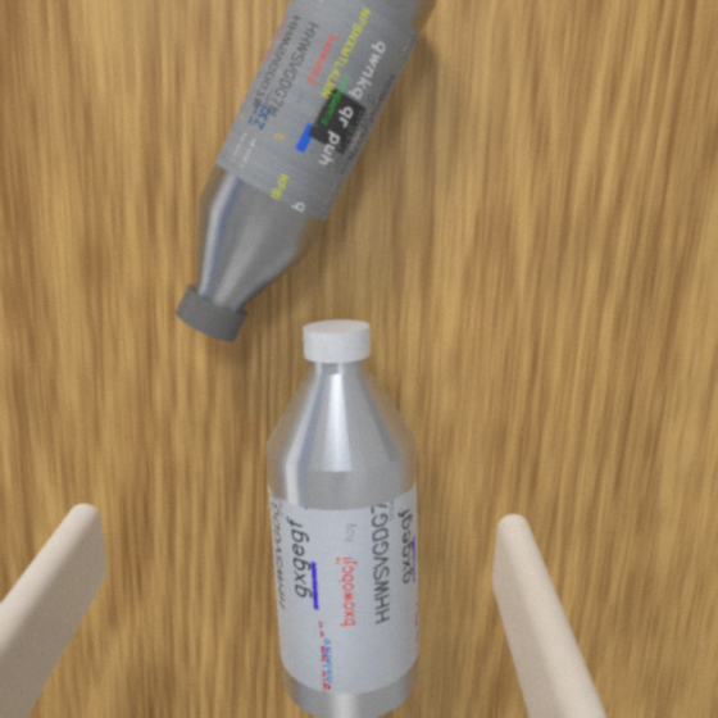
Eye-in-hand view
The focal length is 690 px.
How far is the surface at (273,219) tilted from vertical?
73 deg

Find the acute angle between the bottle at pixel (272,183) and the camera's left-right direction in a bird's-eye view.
62 deg

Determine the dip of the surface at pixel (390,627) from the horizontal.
34 deg

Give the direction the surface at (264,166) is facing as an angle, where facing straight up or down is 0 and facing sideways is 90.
11 deg

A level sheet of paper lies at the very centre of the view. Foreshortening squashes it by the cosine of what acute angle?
15 deg

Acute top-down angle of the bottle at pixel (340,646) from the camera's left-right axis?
88 deg

